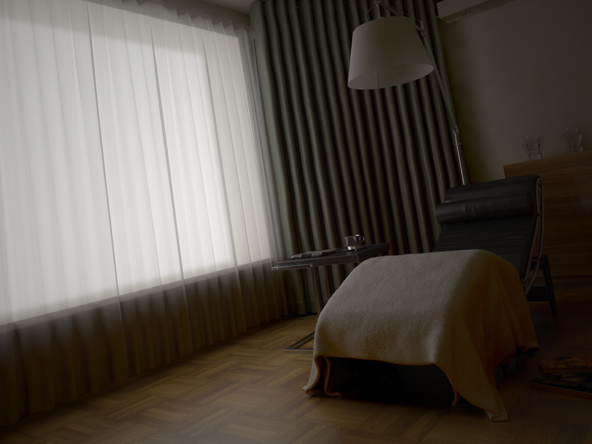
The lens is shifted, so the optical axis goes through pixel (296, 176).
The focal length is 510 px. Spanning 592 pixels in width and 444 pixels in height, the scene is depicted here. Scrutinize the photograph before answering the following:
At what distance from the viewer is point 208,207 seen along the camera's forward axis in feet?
11.4

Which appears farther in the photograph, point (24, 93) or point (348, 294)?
point (24, 93)

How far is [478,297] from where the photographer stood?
2001 millimetres

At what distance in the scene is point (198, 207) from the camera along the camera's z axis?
11.1ft

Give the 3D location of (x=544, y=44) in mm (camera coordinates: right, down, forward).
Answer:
(1895, -999, 3887)

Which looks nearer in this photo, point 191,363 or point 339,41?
point 191,363

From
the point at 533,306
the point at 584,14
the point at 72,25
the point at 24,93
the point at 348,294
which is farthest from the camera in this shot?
the point at 584,14

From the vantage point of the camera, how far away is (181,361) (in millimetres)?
3124

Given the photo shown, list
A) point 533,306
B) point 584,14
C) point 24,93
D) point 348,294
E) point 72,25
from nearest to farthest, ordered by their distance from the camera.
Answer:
1. point 348,294
2. point 24,93
3. point 72,25
4. point 533,306
5. point 584,14

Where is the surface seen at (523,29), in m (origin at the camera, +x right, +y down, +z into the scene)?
(1.77, -1.14, 3.98)

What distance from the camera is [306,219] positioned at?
3946 millimetres

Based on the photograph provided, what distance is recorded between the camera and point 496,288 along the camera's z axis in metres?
2.12

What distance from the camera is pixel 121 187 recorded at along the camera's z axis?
296 cm

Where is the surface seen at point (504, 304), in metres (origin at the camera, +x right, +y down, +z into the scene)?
(0.87, 0.54, 2.12)

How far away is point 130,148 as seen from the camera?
306 cm

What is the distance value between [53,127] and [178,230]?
0.97 meters

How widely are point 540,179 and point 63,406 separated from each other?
116 inches

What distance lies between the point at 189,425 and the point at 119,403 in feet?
1.98

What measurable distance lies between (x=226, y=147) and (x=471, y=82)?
2115 mm

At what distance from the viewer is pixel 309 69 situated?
407 cm

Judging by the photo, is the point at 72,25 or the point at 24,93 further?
the point at 72,25

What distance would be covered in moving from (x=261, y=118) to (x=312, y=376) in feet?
7.47

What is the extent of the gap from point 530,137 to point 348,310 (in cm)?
231
